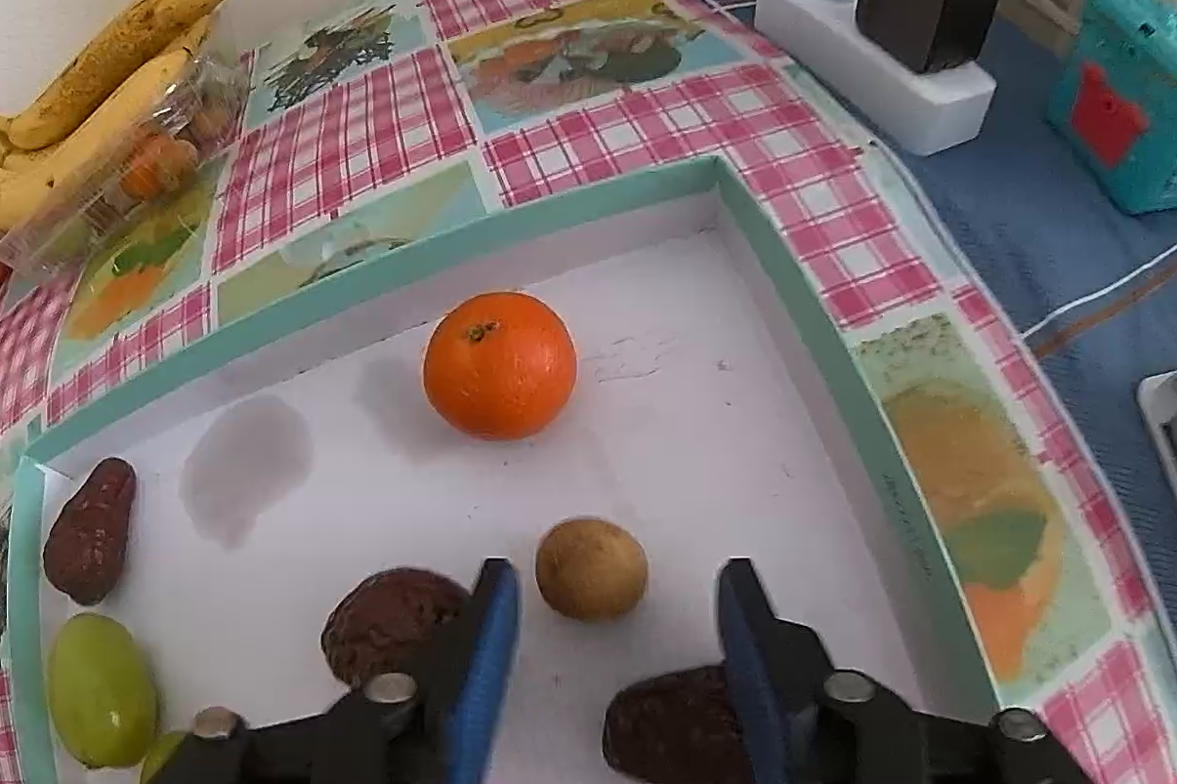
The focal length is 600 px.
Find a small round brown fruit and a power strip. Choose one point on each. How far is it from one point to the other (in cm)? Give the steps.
Small round brown fruit: pixel (591, 563), depth: about 12.5 cm
Power strip: pixel (808, 4), depth: about 20.1 cm
Difference across the image: about 22.6 cm
Depth difference = 20.1 - 12.5 = 7.6 cm
Distance = sqrt(difference across the image^2 + depth difference^2) = sqrt(22.6^2 + 7.6^2) = 23.8 cm
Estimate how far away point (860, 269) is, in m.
0.174
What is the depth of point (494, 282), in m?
0.176
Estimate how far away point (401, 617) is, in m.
0.117
